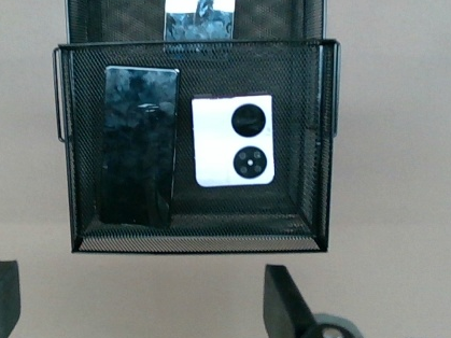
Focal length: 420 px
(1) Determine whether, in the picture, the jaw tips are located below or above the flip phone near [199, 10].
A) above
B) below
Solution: B
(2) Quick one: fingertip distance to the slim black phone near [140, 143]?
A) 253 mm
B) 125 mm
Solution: A
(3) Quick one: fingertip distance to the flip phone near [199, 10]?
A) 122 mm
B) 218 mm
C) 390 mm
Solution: C
